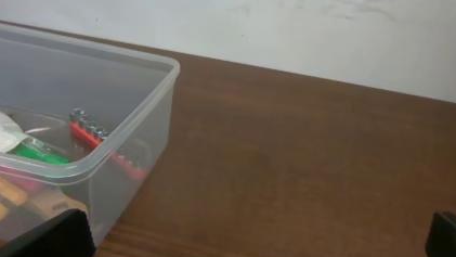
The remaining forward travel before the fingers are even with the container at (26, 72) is 29.7 cm.
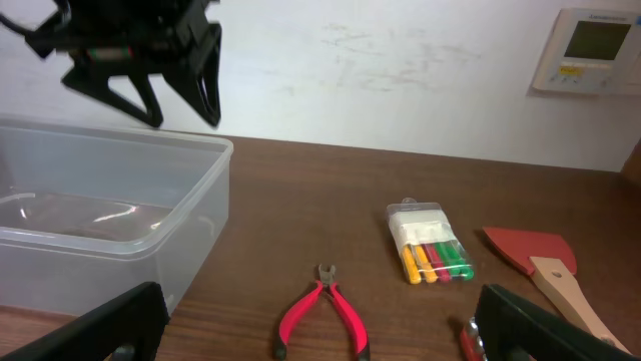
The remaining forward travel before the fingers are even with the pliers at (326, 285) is 17.0 cm.
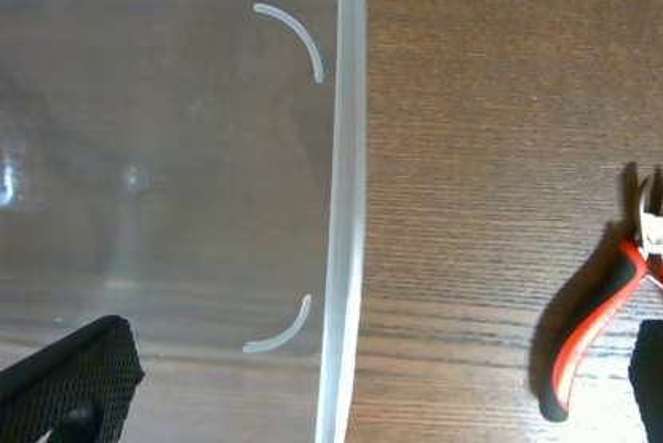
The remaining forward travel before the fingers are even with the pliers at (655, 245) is 9.9 cm.
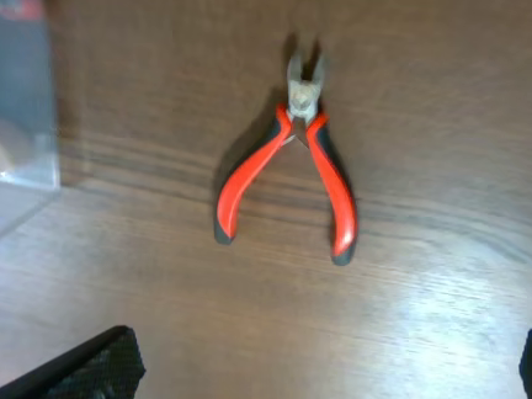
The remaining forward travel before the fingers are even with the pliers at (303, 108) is 11.3 cm.
